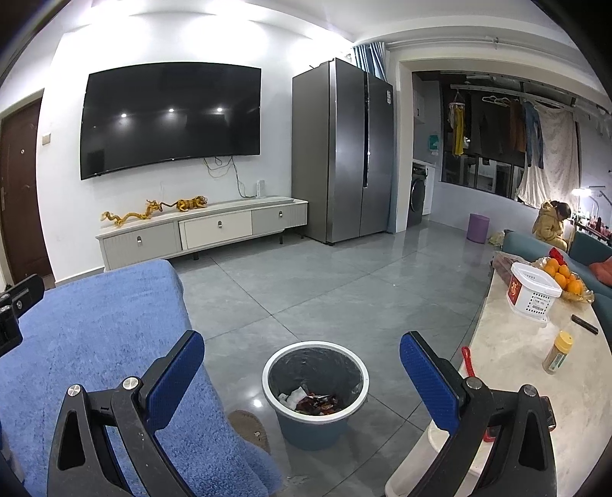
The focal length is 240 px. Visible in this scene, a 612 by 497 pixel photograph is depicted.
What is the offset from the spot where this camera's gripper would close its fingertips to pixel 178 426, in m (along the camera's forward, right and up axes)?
(0.052, -0.133, -0.134)

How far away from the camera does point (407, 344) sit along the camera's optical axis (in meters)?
0.103

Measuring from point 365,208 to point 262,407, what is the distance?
2.024 meters

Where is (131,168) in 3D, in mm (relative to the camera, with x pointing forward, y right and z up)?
(1328, -1302, 744)

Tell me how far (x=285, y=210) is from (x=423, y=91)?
10.944 feet

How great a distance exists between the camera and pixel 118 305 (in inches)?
14.67

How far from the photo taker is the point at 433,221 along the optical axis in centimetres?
343.4

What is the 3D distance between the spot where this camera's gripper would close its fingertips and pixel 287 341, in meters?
0.909

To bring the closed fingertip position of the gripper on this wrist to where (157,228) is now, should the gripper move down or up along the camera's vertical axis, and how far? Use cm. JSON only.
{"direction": "up", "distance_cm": 30.5}

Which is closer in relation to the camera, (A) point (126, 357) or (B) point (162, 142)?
(A) point (126, 357)

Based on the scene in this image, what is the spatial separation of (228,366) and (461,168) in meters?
3.947

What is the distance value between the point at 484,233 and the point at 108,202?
409.2cm

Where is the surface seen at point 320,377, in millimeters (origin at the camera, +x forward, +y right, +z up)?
(627, 53, -321)

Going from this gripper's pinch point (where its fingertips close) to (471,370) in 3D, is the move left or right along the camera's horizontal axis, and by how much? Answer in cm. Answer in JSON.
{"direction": "right", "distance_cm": 29.4}

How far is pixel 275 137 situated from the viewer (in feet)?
6.689

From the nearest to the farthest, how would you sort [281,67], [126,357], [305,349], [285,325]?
1. [126,357]
2. [305,349]
3. [285,325]
4. [281,67]

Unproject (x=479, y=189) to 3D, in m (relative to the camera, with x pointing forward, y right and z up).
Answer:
(2.699, 2.703, 1.182)

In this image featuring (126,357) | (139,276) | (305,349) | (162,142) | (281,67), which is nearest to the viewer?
(126,357)

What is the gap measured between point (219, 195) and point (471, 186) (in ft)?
11.524

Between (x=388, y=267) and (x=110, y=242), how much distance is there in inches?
80.03

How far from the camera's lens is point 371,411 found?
2.139 ft

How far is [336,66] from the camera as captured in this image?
1436mm

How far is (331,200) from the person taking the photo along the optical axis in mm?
1956

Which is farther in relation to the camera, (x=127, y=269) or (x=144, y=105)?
(x=144, y=105)

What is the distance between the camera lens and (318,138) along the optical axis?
186.2 cm

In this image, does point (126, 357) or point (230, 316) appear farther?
point (230, 316)

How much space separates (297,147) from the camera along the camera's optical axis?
6.919 feet
